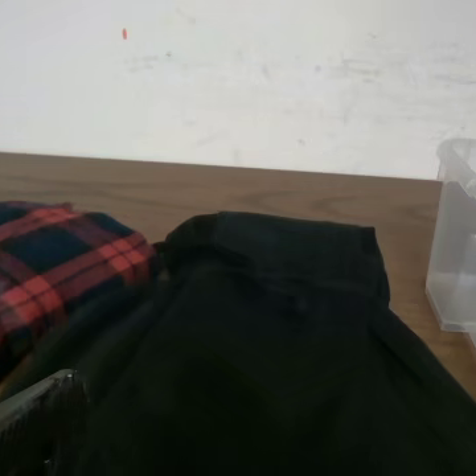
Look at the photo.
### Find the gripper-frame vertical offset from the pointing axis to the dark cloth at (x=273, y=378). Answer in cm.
down 11.1 cm

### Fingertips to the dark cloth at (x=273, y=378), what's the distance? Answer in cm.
16.2 cm

